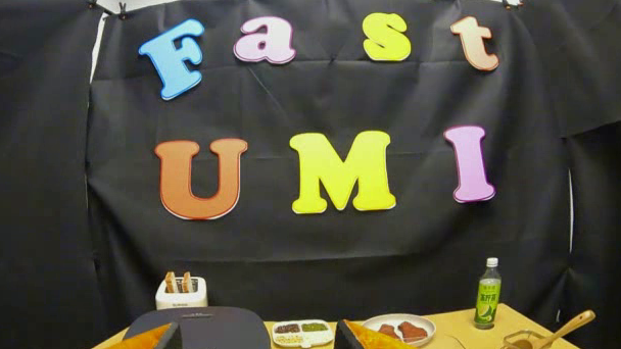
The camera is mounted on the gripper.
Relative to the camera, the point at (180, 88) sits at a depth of 1085 millimetres.
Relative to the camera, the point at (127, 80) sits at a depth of 1067 millimetres.
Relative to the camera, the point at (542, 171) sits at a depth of 1056 millimetres.
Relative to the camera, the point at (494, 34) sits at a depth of 1164 millimetres.
